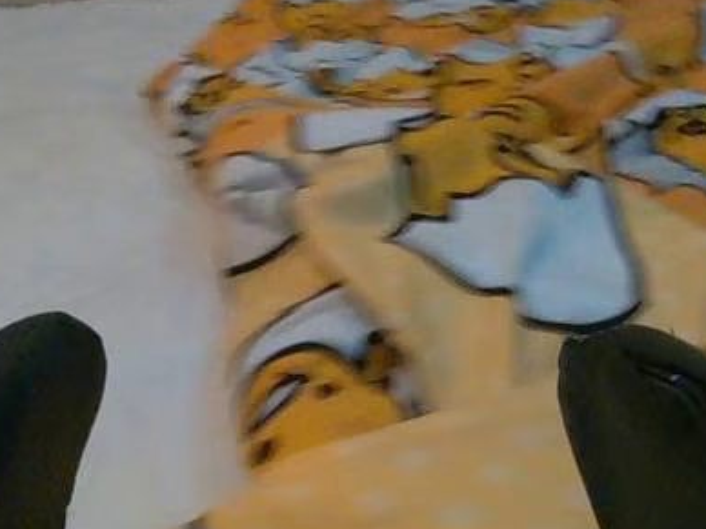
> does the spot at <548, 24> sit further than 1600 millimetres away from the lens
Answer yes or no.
no
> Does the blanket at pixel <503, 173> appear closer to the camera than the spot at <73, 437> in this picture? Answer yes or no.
no
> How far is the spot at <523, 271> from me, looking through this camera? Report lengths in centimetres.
Depth: 36.8 centimetres.
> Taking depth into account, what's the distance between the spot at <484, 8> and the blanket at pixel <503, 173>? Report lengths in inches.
roughly 22.8 inches
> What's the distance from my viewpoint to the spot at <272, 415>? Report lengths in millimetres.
Its depth is about 309 millimetres.
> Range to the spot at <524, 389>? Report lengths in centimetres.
I'd estimate 30.9 centimetres.
